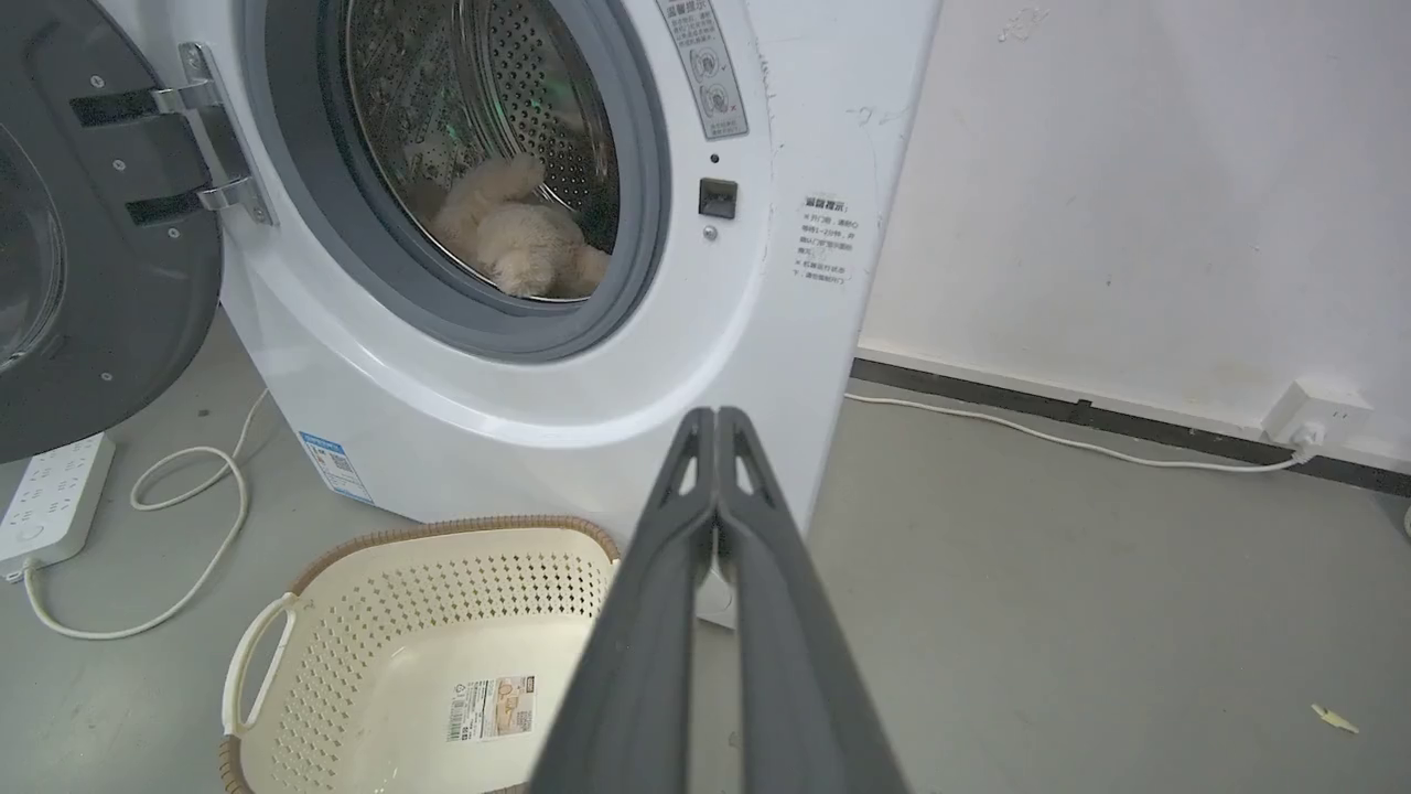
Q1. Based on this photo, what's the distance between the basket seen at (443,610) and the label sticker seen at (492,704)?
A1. approx. 12.0 cm

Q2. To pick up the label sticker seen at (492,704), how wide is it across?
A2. approx. 5.9 cm

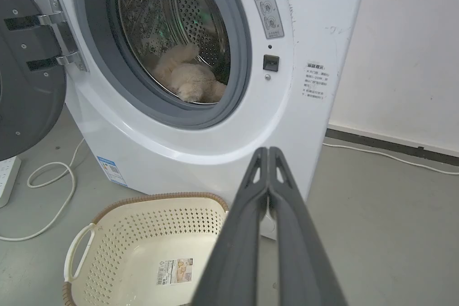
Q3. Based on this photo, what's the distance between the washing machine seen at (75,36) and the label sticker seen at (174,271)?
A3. approx. 57.7 cm

